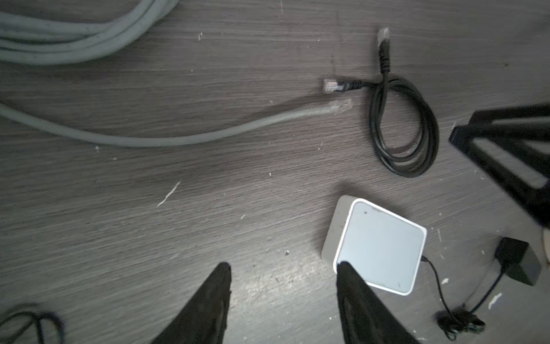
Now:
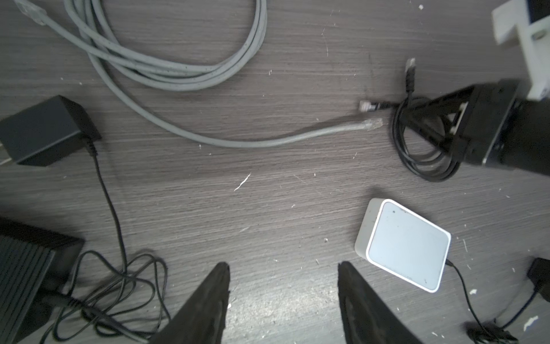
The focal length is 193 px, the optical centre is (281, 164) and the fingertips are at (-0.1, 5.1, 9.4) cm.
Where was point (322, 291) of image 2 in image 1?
[283, 312]
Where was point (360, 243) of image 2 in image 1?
[327, 251]
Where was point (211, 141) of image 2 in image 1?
[113, 140]
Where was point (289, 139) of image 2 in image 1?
[232, 130]
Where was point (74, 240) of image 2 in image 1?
out of view
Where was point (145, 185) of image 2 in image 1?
[8, 214]
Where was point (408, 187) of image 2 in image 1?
[382, 178]
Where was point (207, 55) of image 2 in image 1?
[96, 8]
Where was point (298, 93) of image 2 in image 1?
[243, 67]
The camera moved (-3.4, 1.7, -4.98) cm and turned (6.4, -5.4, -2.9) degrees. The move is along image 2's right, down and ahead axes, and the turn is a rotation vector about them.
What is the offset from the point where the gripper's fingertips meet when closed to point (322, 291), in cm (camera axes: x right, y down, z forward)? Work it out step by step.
Same point in image 1: (283, 312)
Lens distortion: small
With the camera's turn undone = (283, 312) rotated by (-6.4, 5.4, 2.9) degrees = (294, 351)
Disparity in y = 351 - 291 = 60 px
Pixels from centre = 351 - 164 = 187 px
Depth = (focal length × move down - pixels from centre × move ahead) / disparity = (193 × 1.7 - 187 × (-4.98)) / 60 = (328.1 - (-931.26)) / 60 = 1259.36 / 60 = 21.0 cm
Right of the camera ≈ 4.4 cm
Down from the camera ≈ 13.0 cm
Offset = (right, down, depth) - fingertips = (4.4, 13.0, 21.0) - (-0.1, 5.1, 9.4) = (4.5, 7.9, 11.6) cm
Between the fingers? no
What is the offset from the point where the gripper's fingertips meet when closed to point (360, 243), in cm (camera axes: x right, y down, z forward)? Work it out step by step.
Same point in image 1: (327, 251)
Lens distortion: small
With the camera's turn undone = (327, 251) rotated by (-6.4, 5.4, 2.9) degrees = (345, 284)
Disparity in y = 284 - 243 = 41 px
Pixels from centre = 284 - 164 = 120 px
Depth = (focal length × move down - pixels from centre × move ahead) / disparity = (193 × 1.7 - 120 × (-4.98)) / 41 = (328.1 - (-597.6)) / 41 = 925.7 / 41 = 22.6 cm
Right of the camera ≈ 9.2 cm
Down from the camera ≈ 8.7 cm
Offset = (right, down, depth) - fingertips = (9.2, 8.7, 22.6) - (-0.1, 5.1, 9.4) = (9.3, 3.6, 13.2) cm
Between the fingers? no
